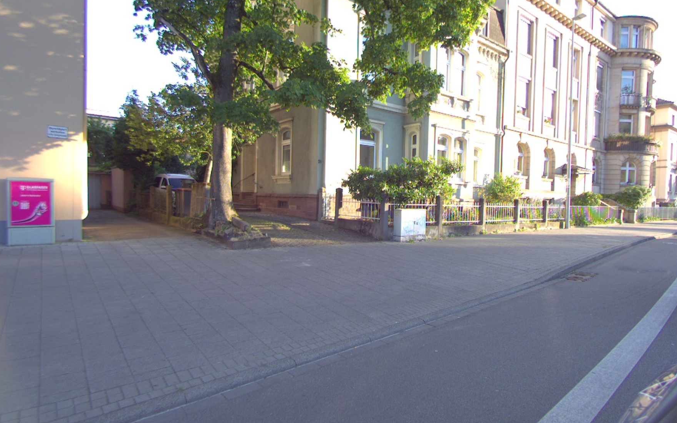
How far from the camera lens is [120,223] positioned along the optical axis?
13.8 meters

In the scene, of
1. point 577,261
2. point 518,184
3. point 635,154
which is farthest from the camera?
point 635,154

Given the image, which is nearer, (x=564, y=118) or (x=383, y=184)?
(x=383, y=184)

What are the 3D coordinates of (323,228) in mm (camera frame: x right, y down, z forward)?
(-490, 546, 12626)

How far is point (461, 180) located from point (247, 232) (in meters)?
11.4

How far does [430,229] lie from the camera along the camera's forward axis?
12.7m

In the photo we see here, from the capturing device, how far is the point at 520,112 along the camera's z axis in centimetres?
2286

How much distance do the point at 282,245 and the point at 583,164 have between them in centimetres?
2781

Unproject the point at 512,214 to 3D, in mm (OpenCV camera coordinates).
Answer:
(7796, 140, 16974)

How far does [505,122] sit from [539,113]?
4.15m

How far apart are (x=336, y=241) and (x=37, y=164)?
7.11 meters

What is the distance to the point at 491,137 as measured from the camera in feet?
69.3

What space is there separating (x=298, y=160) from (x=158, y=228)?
231 inches

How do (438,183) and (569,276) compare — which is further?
(438,183)

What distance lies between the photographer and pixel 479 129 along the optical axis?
66.9 ft

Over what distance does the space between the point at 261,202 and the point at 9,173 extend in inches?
420

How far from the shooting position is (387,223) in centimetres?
1148

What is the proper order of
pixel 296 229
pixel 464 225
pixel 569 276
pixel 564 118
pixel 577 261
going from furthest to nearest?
pixel 564 118 → pixel 464 225 → pixel 296 229 → pixel 577 261 → pixel 569 276

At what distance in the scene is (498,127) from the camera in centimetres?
2144

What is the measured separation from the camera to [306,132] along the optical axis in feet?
49.2

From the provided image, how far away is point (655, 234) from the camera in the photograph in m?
16.6

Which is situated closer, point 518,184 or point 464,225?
point 464,225

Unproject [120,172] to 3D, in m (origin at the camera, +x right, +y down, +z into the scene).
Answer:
(-12.63, -2.15, 22.24)
